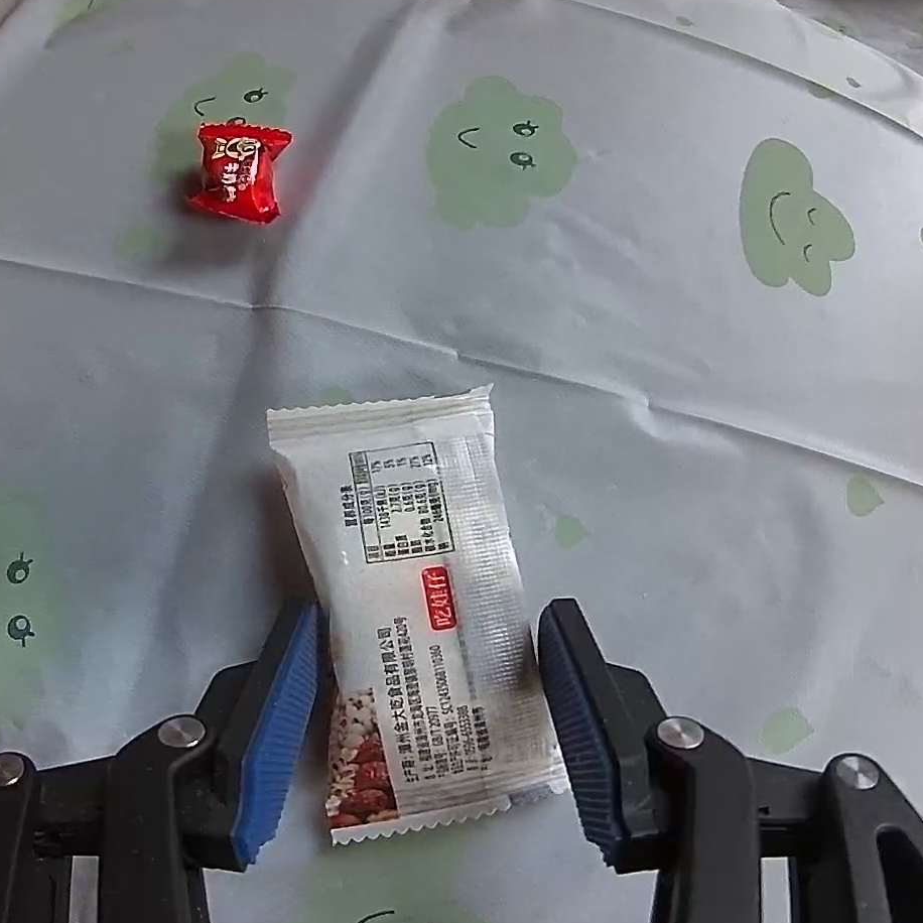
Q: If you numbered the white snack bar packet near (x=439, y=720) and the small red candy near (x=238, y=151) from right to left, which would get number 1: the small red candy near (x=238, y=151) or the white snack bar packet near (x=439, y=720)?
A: the white snack bar packet
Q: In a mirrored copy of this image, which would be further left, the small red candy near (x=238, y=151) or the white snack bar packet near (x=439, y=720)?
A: the white snack bar packet
